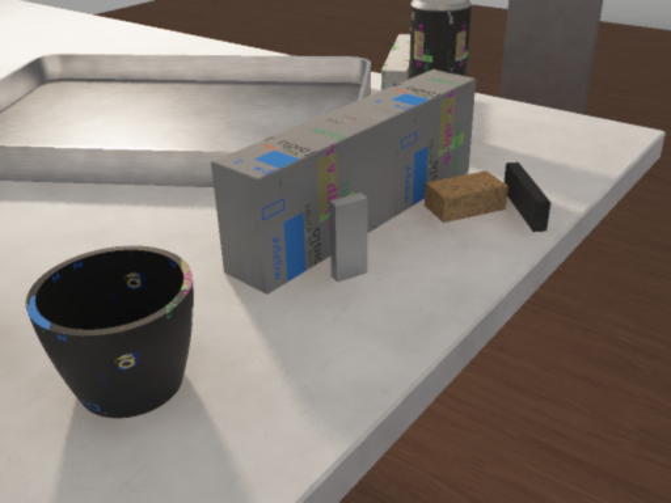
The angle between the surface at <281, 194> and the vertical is 0 degrees.
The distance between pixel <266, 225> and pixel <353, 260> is 68 millimeters.
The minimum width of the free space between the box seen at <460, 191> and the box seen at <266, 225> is 7 millimeters.
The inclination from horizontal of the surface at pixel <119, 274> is 83 degrees.
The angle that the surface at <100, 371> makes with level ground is 80 degrees.
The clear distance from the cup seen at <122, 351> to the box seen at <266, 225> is 68 millimeters.
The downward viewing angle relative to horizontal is 31 degrees.
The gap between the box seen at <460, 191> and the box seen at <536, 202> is 9 millimeters.
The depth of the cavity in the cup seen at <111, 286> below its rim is 62 millimeters.
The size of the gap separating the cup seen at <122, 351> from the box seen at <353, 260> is 111 millimeters.
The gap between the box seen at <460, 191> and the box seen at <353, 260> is 91 millimeters.
